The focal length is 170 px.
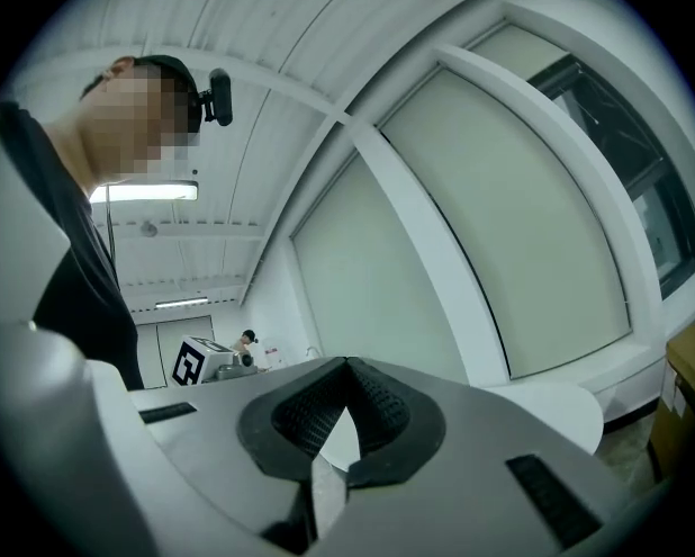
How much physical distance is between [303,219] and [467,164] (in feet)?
6.219

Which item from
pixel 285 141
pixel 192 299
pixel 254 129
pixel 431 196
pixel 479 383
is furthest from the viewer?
pixel 192 299

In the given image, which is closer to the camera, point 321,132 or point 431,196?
point 431,196

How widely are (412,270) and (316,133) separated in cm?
146.6

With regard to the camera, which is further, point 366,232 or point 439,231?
point 366,232

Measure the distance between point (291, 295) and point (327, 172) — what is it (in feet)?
5.079

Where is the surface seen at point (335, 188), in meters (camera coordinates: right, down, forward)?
(-0.125, -0.963, 1.683)

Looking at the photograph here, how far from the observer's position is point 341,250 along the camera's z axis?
1.681 metres

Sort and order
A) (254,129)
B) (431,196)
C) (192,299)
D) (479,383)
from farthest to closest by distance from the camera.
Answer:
1. (192,299)
2. (254,129)
3. (431,196)
4. (479,383)

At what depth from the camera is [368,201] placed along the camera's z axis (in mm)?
1394

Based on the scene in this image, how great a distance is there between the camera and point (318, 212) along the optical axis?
6.306 ft

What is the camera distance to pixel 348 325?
1687 mm

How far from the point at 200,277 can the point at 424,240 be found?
160.23 inches

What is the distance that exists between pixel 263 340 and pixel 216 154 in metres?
2.680

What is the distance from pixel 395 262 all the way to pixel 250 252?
9.106ft

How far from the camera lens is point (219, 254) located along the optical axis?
101.75 inches

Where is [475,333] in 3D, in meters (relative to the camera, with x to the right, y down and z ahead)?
(0.676, 0.295, 0.758)

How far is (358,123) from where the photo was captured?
117.8 cm

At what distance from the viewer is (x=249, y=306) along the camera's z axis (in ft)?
12.889

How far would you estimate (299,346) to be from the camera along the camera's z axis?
2.145 meters

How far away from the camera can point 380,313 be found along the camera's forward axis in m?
1.391

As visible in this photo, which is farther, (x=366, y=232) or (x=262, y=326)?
(x=262, y=326)

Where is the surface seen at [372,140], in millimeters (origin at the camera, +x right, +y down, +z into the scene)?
(203, -1095, 1113)
